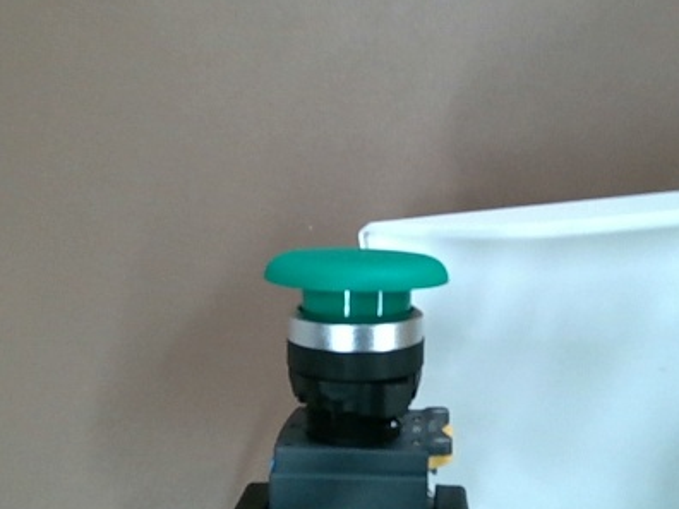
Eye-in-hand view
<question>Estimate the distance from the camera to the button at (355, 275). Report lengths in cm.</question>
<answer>13.8 cm</answer>
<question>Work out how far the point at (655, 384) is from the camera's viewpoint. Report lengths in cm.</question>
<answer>28.9 cm</answer>
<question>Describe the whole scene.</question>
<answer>A push button with a wide green cap, a silver ring and a black base stands upright at the bottom of the view. Behind it is a plain brownish-tan surface with soft shadows. On the right is a smooth white object with a raised edge, partly out of view.</answer>
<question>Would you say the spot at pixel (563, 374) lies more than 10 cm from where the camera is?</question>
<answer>yes</answer>
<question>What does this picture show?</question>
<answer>It shows a green mushroom-shaped push button with a silver collar and black body, in front of a plain brownish surface and a white object.</answer>
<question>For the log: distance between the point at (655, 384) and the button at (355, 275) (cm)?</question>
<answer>21.4 cm</answer>
